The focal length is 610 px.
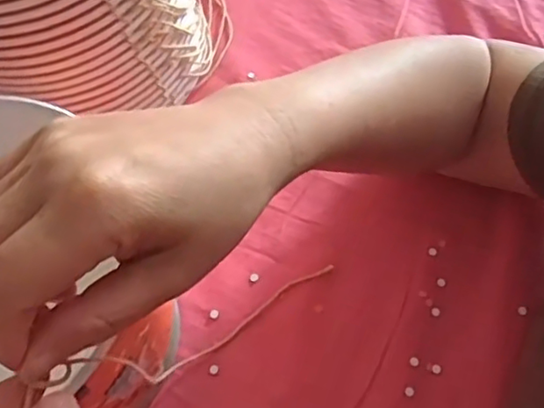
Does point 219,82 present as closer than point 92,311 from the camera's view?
No

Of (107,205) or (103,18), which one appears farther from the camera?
(103,18)

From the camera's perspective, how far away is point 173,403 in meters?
0.371

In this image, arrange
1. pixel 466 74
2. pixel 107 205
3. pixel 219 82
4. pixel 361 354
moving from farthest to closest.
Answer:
pixel 219 82
pixel 361 354
pixel 466 74
pixel 107 205

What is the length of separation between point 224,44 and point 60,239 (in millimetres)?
334

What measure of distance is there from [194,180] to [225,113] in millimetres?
41

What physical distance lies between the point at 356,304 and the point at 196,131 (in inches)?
7.84

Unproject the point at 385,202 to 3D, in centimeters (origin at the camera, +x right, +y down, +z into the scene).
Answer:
(7.6, -0.1, 40.4)

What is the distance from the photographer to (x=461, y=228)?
39.2 cm

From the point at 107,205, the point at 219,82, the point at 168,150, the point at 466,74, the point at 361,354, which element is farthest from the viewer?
the point at 219,82

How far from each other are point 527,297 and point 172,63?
27.7 centimetres

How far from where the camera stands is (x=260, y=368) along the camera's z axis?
14.69 inches

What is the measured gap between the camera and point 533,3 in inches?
18.41

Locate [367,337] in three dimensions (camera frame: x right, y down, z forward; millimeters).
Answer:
(58, 80, 373)

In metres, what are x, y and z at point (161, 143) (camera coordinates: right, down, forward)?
(-0.037, -0.020, 0.210)

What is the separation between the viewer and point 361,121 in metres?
0.276

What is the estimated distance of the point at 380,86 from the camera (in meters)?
0.292

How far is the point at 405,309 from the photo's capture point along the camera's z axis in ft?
1.236

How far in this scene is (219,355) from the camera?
378 mm

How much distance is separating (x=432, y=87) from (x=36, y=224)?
0.210 metres

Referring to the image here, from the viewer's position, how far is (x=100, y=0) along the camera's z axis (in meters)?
0.342

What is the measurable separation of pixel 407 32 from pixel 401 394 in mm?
282

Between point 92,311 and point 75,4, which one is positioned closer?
point 92,311
